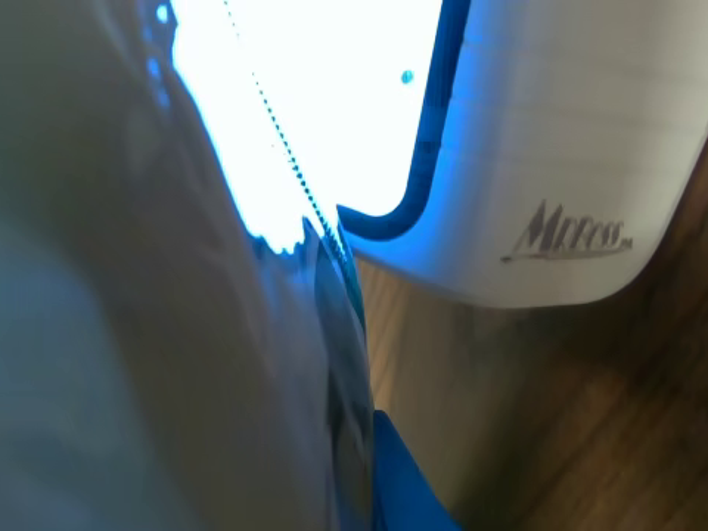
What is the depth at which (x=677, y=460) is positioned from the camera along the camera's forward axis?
5.02 inches

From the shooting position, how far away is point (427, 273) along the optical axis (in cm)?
11.1

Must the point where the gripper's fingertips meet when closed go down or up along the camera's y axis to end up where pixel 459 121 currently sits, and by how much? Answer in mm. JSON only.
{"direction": "up", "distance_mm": 63}

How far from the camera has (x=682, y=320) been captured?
0.123m

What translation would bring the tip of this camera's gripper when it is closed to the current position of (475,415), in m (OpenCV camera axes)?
(0.051, 0.025, 0.095)

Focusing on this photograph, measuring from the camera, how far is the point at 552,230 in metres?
0.106

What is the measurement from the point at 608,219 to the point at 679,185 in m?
0.023

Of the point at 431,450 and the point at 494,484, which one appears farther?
the point at 431,450

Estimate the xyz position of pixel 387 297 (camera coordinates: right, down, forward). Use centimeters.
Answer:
(1.6, 1.5, 23.4)

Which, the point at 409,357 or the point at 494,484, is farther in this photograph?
the point at 409,357

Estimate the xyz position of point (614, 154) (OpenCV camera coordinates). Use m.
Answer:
(0.055, -0.023, 0.101)

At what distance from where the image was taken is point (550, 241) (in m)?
0.107

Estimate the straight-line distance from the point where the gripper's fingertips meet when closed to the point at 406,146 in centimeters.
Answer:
6.3

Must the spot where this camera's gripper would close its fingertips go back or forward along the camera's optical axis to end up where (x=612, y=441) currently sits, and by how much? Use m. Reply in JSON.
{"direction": "forward", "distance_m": 0.047}

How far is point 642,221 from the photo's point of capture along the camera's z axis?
116 millimetres

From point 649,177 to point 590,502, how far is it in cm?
10.3

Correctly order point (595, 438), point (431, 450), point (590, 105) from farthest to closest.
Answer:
point (431, 450), point (595, 438), point (590, 105)

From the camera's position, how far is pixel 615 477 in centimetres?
14.3

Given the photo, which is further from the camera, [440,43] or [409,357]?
[409,357]

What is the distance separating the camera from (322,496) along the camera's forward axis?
6.9cm

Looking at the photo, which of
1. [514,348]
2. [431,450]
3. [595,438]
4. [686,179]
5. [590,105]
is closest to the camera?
[590,105]

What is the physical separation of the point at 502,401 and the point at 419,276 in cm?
8.9

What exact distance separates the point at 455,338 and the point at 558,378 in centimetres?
4.8

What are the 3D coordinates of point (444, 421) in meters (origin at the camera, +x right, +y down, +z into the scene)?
(0.039, 0.067, 0.206)

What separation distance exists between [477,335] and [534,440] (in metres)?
0.041

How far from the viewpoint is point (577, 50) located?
0.283ft

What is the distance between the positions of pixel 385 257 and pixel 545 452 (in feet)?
0.324
